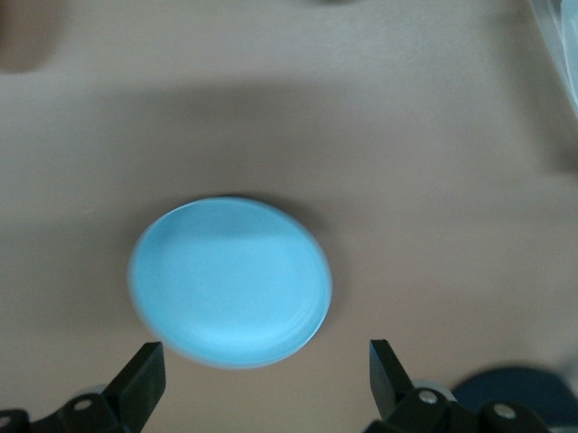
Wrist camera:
Which is nearer to the camera, would you say: the spot at pixel (139, 91) or the spot at pixel (144, 284)? The spot at pixel (139, 91).
Is it the spot at pixel (303, 203) or the spot at pixel (505, 345) that's closer to the camera? The spot at pixel (303, 203).
Between the spot at pixel (450, 343) and the spot at pixel (287, 160), what's closest to the camera? The spot at pixel (287, 160).
i need the depth for the spot at pixel (88, 91) About 12.1 inches.
